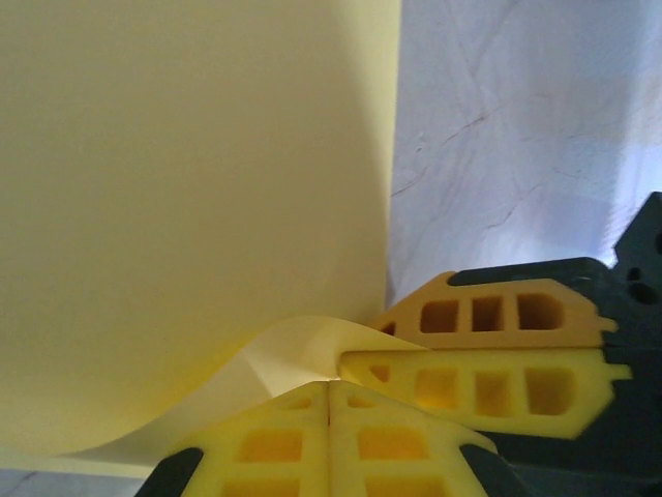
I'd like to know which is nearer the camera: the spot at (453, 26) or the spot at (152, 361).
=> The spot at (152, 361)
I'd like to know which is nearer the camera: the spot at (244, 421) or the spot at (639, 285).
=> The spot at (244, 421)
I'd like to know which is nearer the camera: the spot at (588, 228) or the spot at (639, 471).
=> The spot at (639, 471)
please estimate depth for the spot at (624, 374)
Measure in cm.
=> Roughly 8.2 cm
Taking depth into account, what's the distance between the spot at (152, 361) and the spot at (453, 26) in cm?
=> Roughly 11.5 cm
